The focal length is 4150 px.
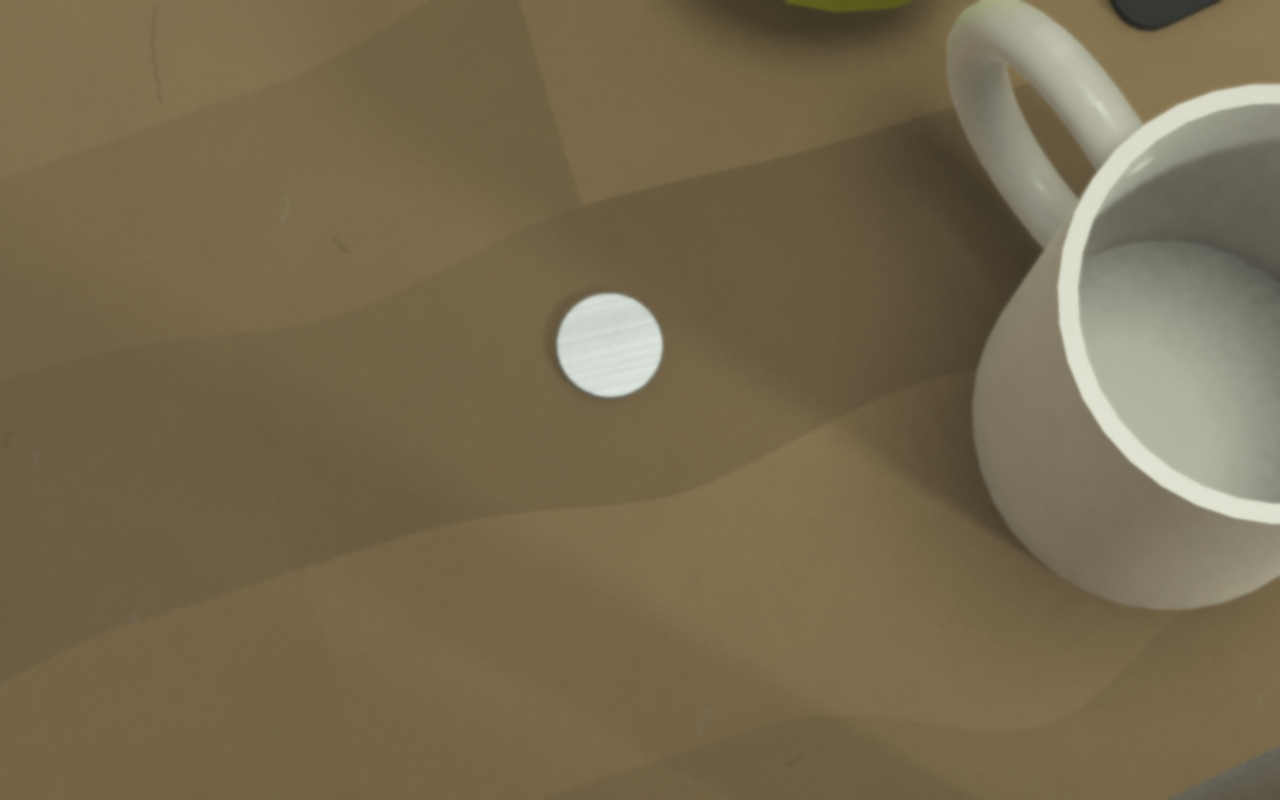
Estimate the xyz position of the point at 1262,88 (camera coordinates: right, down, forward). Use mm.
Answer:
(95, -47, 631)

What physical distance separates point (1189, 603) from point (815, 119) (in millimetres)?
108

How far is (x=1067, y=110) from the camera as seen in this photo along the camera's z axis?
25.38 inches

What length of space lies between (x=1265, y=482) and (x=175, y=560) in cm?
18.9

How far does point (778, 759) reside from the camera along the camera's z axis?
71.3cm

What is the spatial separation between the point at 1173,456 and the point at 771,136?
0.090 metres

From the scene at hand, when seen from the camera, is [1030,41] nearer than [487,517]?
Yes

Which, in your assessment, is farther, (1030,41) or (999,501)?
(999,501)

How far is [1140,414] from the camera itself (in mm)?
722

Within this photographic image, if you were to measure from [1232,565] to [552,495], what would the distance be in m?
0.123

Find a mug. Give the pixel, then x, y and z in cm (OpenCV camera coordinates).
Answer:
[1140, 320], at (8.7, -1.4, 72.5)

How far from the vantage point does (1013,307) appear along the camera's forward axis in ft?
2.260

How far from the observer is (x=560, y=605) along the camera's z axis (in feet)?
2.347

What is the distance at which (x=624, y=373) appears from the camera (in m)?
0.721

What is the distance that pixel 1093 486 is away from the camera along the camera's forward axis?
0.650m

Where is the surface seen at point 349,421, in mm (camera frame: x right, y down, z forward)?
(-50, 4, 719)

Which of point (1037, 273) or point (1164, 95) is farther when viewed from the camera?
point (1164, 95)

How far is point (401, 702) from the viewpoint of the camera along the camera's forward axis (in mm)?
711
